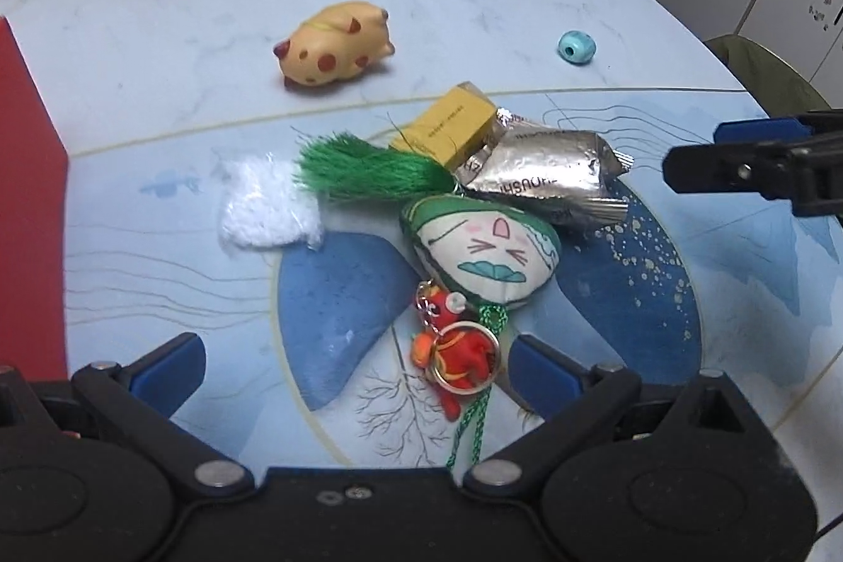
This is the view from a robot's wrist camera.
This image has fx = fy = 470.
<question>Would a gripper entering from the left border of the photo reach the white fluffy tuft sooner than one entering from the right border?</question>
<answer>yes</answer>
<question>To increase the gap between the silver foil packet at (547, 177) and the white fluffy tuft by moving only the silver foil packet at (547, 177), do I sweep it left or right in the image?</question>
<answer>right</answer>
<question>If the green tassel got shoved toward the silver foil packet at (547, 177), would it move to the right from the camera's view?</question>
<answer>yes</answer>
